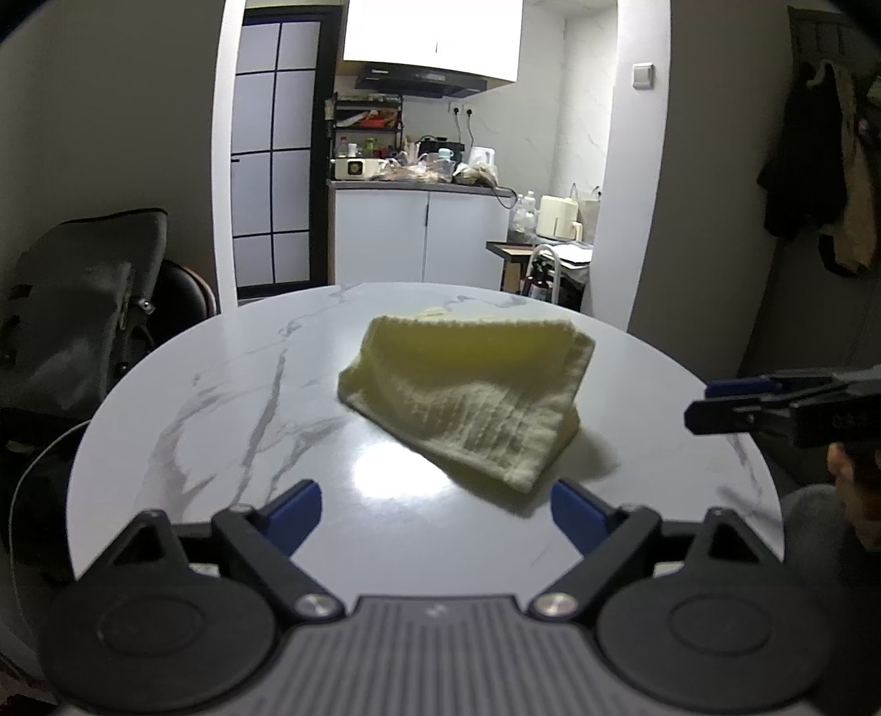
far object the chair vs the pale yellow towel:
The chair
nearest to cam (the round white marble table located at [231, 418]|the kitchen counter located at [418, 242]):
The round white marble table
